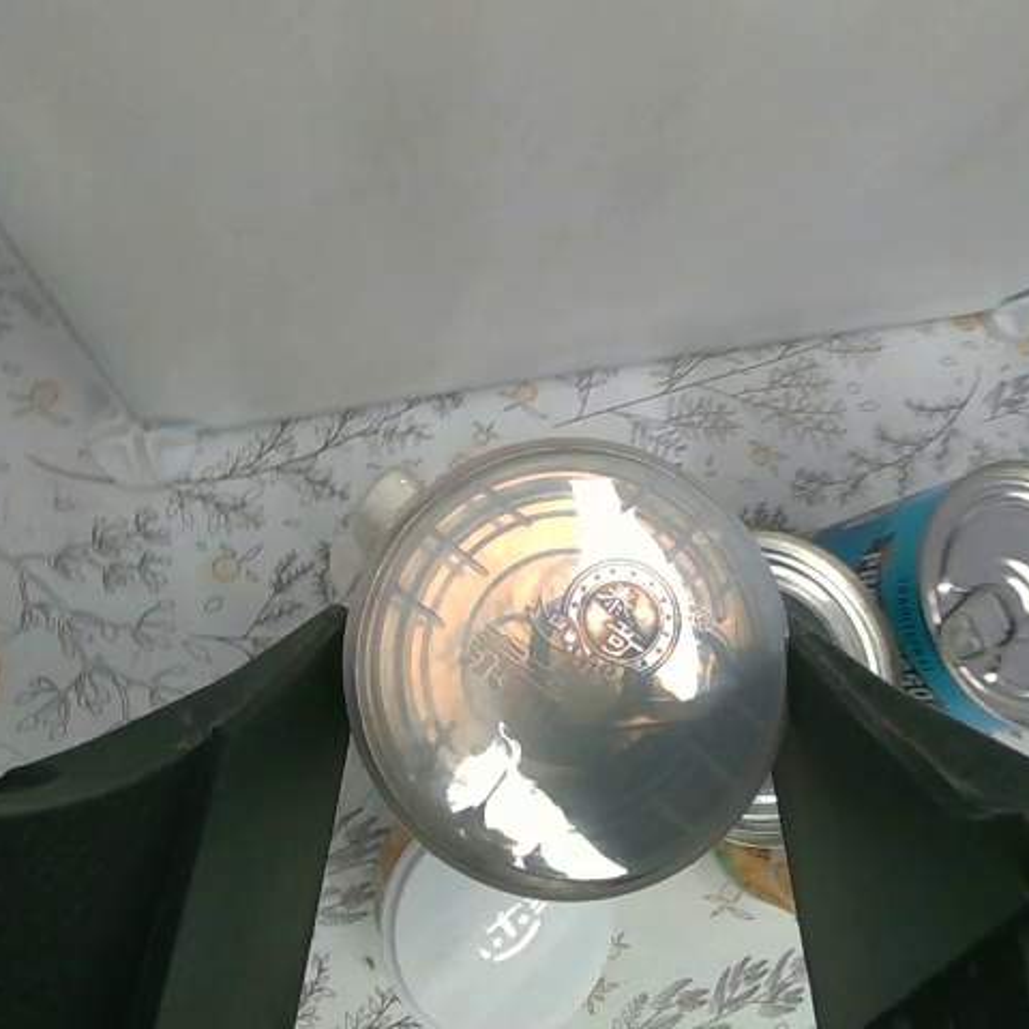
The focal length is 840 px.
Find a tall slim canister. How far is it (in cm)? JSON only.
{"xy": [569, 667], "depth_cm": 11.7}
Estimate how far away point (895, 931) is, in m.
0.085
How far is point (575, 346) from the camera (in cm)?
31.7
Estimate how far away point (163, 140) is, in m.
0.152
